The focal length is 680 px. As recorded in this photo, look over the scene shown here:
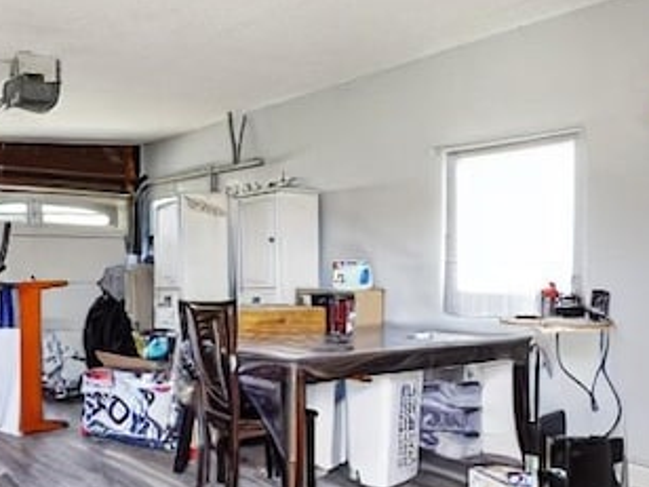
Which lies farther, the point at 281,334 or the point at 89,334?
the point at 89,334

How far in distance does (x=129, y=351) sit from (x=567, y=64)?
14.1 feet

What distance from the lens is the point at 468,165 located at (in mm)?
4660

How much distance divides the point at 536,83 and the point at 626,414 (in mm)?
1891

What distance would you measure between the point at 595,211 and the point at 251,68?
2.30 meters

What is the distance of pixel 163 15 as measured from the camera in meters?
3.53

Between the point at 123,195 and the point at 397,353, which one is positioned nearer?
the point at 397,353

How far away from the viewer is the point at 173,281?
18.9ft

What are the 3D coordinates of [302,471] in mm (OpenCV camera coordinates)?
(-101, 966, 2864)

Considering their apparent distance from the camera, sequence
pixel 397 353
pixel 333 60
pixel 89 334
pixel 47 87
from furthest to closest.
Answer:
pixel 89 334 → pixel 333 60 → pixel 47 87 → pixel 397 353

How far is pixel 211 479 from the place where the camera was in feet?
11.7

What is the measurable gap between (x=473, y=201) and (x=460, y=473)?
1.71 meters

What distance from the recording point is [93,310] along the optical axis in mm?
6442

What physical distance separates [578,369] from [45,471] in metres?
3.03

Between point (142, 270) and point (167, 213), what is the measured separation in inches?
30.5

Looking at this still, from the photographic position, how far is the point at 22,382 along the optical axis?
443 cm

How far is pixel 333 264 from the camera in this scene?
521 cm

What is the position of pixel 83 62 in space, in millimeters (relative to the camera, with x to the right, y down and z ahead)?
(-1513, -1135, 4135)

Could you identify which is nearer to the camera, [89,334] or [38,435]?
[38,435]

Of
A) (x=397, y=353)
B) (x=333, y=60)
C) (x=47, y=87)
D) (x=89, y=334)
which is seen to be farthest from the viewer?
(x=89, y=334)

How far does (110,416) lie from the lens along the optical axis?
4282 mm

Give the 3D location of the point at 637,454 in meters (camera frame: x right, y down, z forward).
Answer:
(1.57, 1.10, 3.79)

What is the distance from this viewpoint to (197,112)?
5.93 m
